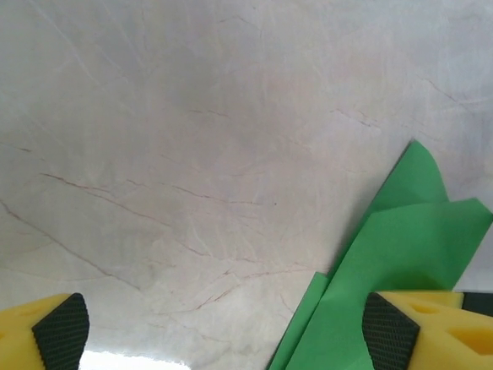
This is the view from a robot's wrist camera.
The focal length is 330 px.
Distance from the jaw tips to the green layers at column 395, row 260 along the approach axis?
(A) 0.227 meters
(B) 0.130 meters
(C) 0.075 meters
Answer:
C
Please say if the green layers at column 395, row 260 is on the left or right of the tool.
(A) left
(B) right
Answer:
B
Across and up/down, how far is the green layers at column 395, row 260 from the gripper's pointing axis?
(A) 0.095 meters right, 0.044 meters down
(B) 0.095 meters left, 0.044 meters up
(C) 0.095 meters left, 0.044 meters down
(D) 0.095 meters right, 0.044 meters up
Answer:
A
